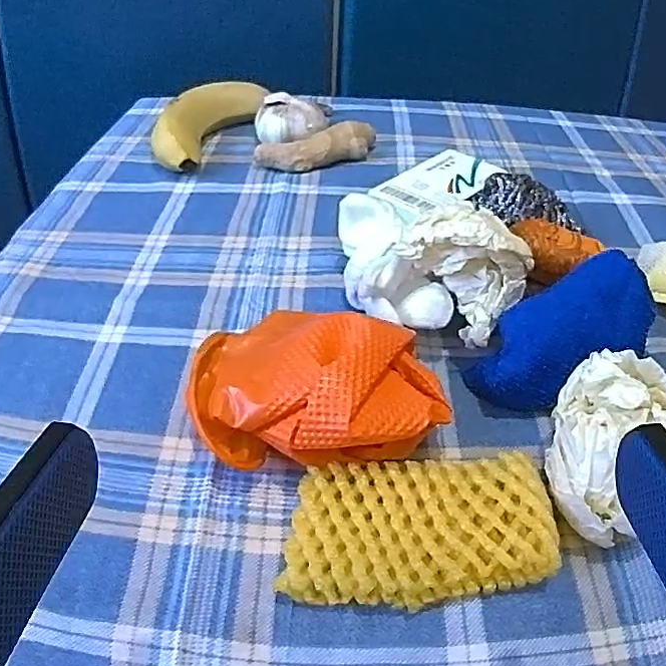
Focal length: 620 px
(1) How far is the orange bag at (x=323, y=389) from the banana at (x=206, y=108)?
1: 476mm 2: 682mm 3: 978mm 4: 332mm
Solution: 4
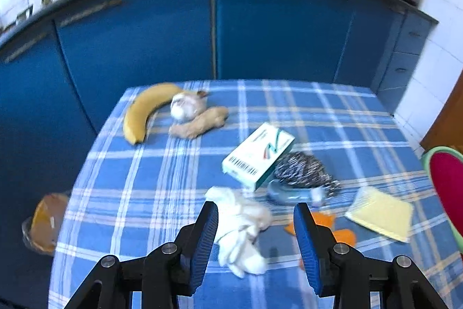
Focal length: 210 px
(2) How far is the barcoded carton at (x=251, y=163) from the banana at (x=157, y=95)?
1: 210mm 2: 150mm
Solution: 1
